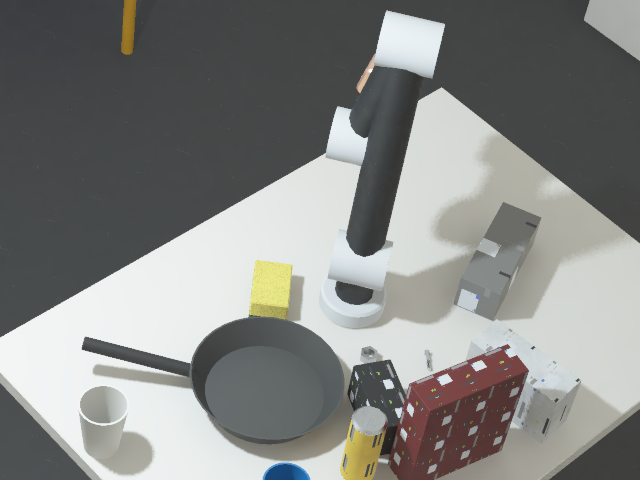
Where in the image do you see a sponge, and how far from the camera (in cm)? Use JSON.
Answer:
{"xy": [270, 289], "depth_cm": 280.8}

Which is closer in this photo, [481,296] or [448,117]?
[481,296]

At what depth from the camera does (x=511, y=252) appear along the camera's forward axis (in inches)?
113.88

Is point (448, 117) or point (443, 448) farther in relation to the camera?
point (448, 117)

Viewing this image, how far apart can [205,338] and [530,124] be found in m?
1.654

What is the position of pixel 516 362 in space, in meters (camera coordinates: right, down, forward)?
(0.288, 0.180, 2.556)

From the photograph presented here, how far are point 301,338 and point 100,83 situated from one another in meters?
1.486

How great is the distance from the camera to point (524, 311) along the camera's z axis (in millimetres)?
2899

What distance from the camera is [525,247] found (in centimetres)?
290.5

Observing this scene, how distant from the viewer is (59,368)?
269.4 centimetres

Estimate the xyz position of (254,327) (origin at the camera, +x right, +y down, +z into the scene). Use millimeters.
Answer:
(-104, 139, 2759)

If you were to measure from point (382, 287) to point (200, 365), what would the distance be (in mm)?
314

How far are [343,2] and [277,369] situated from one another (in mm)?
1826

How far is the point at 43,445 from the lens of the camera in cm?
335.4

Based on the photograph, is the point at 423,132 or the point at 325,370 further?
the point at 423,132

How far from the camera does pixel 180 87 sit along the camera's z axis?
13.416 ft

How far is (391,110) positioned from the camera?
260.9cm

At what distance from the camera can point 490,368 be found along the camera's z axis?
8.340 feet
